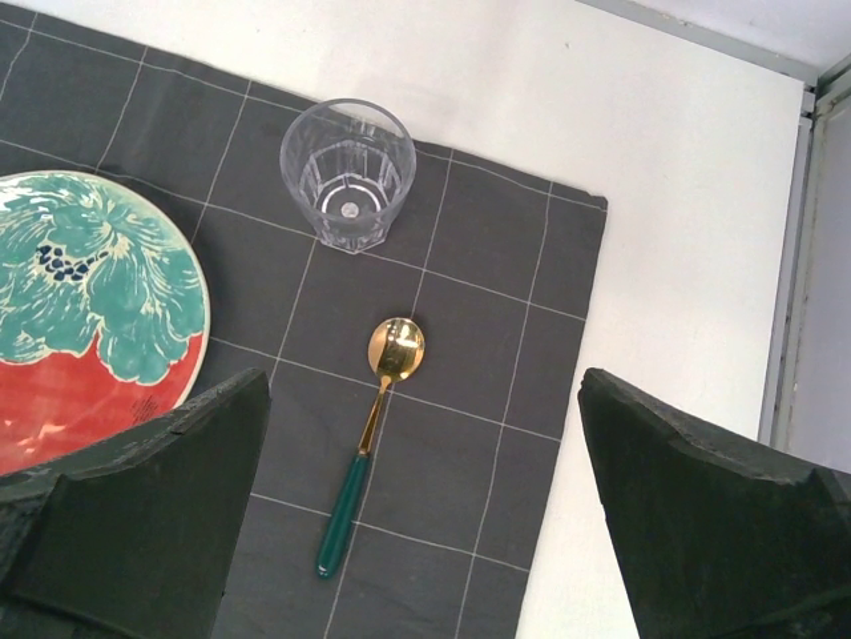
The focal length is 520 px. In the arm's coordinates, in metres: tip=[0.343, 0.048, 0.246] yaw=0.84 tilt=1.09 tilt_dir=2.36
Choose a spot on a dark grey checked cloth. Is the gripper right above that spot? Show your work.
Dark grey checked cloth: at (488, 253)
Spot straight below the gripper: (391, 404)
Offset right in the image: about 0.076 m
Offset up in the image: about 0.119 m
Image right, in the arm's axes = (cos(yaw), sin(yaw)) = (cos(0.84), sin(0.84)) = (0.667, 0.745)
Image up, in the arm's axes = (-sin(yaw), cos(yaw)) = (-0.745, 0.667)
Move = offset right * image right + offset up * image up = 0.076 * (0.667, 0.745) + 0.119 * (-0.745, 0.667) = (-0.038, 0.136) m
Goal = tip + move = (0.343, 0.048) + (-0.038, 0.136) = (0.305, 0.184) m
Distance to move = sqrt((-0.038)^2 + 0.136^2) = 0.141 m
Lined up (within 0.02 m)? 0.141 >= 0.02, so no
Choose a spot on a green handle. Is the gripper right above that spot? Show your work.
Green handle: at (335, 542)
Spot straight below the gripper: (391, 404)
Offset right in the image: about -0.038 m
Offset up in the image: about -0.094 m
Image right, in the arm's axes = (cos(yaw), sin(yaw)) = (cos(0.84), sin(0.84)) = (0.667, 0.745)
Image up, in the arm's axes = (-sin(yaw), cos(yaw)) = (-0.745, 0.667)
Move = offset right * image right + offset up * image up = -0.038 * (0.667, 0.745) + (-0.094) * (-0.745, 0.667) = (0.045, -0.091) m
Goal = tip + move = (0.343, 0.048) + (0.045, -0.091) = (0.388, -0.043) m
Distance to move = sqrt(0.045^2 + (-0.091)^2) = 0.102 m
Lined up (within 0.02 m)? 0.102 >= 0.02, so no
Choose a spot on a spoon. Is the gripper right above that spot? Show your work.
Spoon: at (396, 342)
Spot straight below the gripper: (391, 404)
Offset right in the image: about 0.003 m
Offset up in the image: about 0.043 m
Image right, in the arm's axes = (cos(yaw), sin(yaw)) = (cos(0.84), sin(0.84)) = (0.667, 0.745)
Image up, in the arm's axes = (-sin(yaw), cos(yaw)) = (-0.745, 0.667)
Move = offset right * image right + offset up * image up = 0.003 * (0.667, 0.745) + 0.043 * (-0.745, 0.667) = (-0.030, 0.031) m
Goal = tip + move = (0.343, 0.048) + (-0.030, 0.031) = (0.313, 0.079) m
Distance to move = sqrt((-0.030)^2 + 0.031^2) = 0.043 m
Lined up (within 0.02 m)? 0.043 >= 0.02, so no
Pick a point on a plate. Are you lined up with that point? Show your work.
Plate: at (104, 300)
Spot straight below the gripper: (391, 404)
Offset right in the image: about -0.204 m
Offset up in the image: about 0.071 m
Image right, in the arm's axes = (cos(yaw), sin(yaw)) = (cos(0.84), sin(0.84)) = (0.667, 0.745)
Image up, in the arm's axes = (-sin(yaw), cos(yaw)) = (-0.745, 0.667)
Move = offset right * image right + offset up * image up = -0.204 * (0.667, 0.745) + 0.071 * (-0.745, 0.667) = (-0.189, -0.105) m
Goal = tip + move = (0.343, 0.048) + (-0.189, -0.105) = (0.154, -0.057) m
Distance to move = sqrt((-0.189)^2 + (-0.105)^2) = 0.216 m
Lined up (within 0.02 m)? 0.216 >= 0.02, so no
